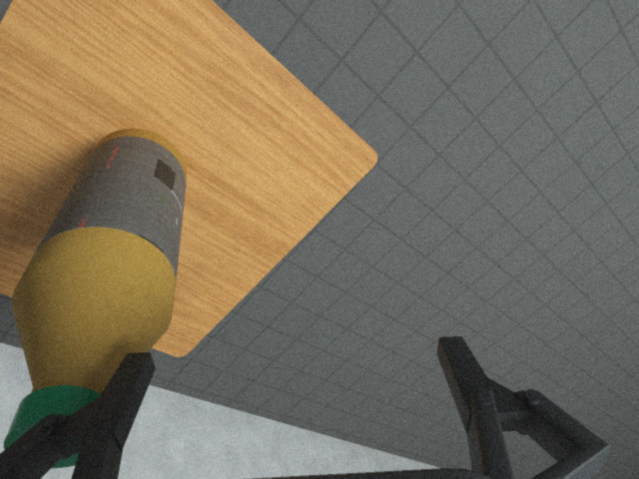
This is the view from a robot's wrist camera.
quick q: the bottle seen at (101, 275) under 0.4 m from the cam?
Yes.
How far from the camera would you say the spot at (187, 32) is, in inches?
The spot at (187, 32) sits about 10.4 in away.
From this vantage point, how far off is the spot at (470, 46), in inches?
Somewhere near 12.1 in.
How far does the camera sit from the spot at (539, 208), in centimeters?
Roughly 41.8 cm from the viewpoint.
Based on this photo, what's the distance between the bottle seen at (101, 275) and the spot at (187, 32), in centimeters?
17.4 cm
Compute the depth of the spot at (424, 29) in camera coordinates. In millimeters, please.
About 294 mm.
